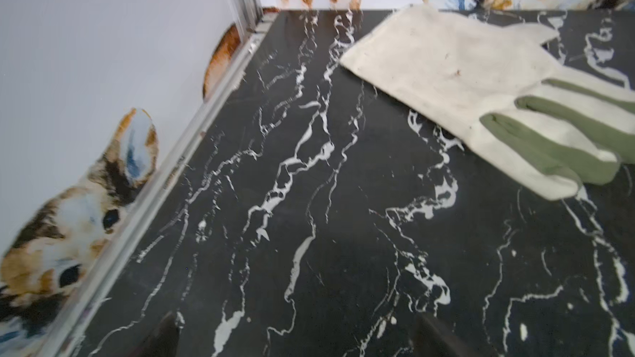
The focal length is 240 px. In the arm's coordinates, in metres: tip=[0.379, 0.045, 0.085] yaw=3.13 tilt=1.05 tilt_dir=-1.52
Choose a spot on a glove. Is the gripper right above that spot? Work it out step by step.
Glove: pixel (554, 125)
Where the gripper would land: (314, 338)
Offset right in the picture ≈ 0.201 m
Offset up in the picture ≈ 0.135 m
Picture right, in the arm's axes = (cos(yaw), sin(yaw)) = (cos(3.13), sin(3.13)) = (-1.000, 0.012)
Picture up, in the arm's axes = (-sin(yaw), cos(yaw)) = (-0.012, -1.000)
Move = offset right × picture right + offset up × picture up = 0.201 × (-1.000, 0.012) + 0.135 × (-0.012, -1.000) = (-0.203, -0.133) m
Target = tip + move = (0.379, 0.045) + (-0.203, -0.133) = (0.176, -0.088) m
Length of the move = √((-0.203)² + (-0.133)²) = 0.243 m
Lined up (within 0.02 m)? 0.243 ≥ 0.02, so no
